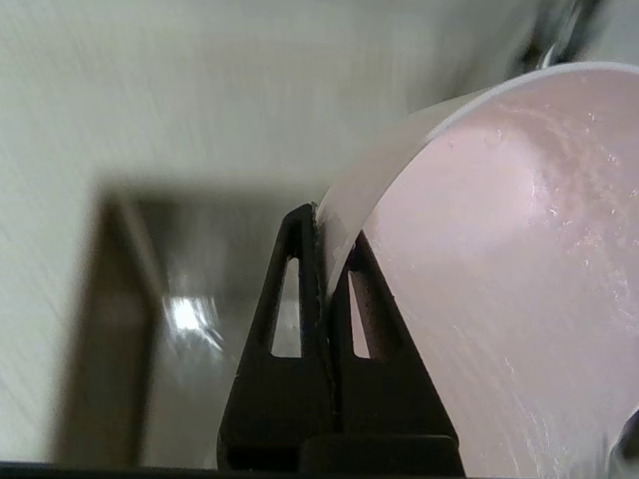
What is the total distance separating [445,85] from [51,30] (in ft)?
0.940

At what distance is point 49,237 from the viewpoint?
0.250 m

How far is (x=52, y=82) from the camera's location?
28.3 centimetres

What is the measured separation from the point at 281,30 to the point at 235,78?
56 millimetres

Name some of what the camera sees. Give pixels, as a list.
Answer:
- pink bowl [533, 263]

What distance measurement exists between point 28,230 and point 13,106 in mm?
87

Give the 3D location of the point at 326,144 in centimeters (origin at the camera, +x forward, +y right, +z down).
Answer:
(31.3, 0.4, -6.6)

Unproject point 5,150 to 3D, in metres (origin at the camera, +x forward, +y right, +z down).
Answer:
(0.261, -0.195, -0.055)

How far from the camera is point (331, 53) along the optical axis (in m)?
0.341

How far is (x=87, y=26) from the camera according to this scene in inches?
11.68

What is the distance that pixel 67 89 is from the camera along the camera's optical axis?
28.4 centimetres

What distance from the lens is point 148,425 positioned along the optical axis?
0.408 m

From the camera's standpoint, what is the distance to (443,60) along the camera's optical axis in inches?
14.37

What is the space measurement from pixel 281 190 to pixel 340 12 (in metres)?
0.151

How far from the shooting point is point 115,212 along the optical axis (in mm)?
274
